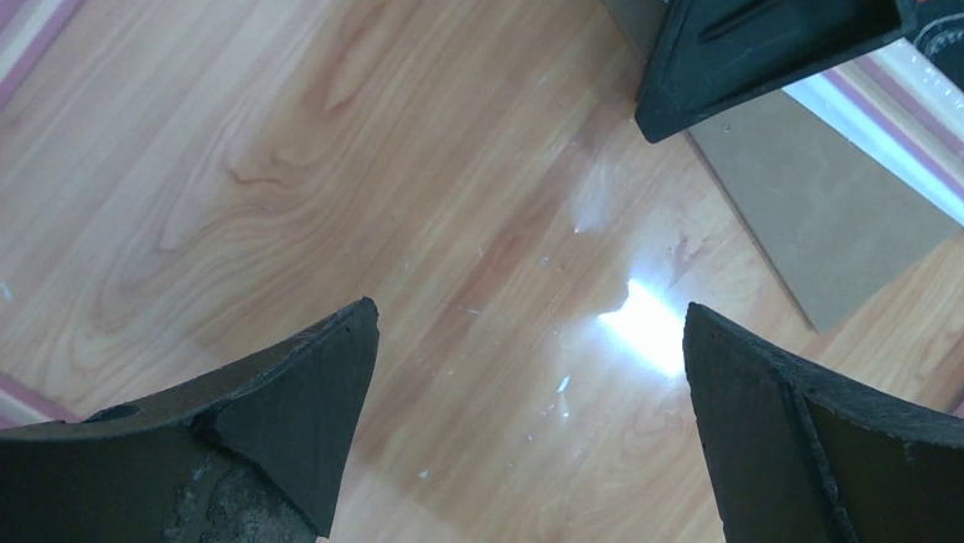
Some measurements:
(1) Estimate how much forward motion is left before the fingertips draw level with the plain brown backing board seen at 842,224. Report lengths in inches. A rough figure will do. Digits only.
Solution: 3
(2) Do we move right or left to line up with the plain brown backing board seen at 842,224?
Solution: right
